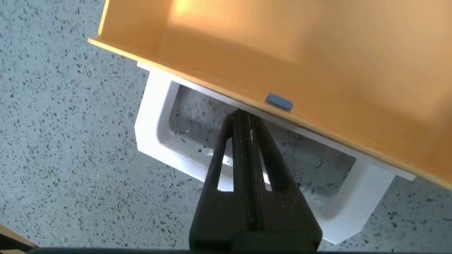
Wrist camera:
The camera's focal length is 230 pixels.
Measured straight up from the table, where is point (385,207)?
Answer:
It's 0.0 centimetres up.
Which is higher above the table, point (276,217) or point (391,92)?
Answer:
It's point (276,217).
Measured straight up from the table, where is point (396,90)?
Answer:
It's 2.4 centimetres up.
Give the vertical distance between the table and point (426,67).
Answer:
Its height is 2.4 centimetres.
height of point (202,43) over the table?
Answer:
Its height is 2.2 centimetres.
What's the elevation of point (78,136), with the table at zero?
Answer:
Its height is 0.0 centimetres.
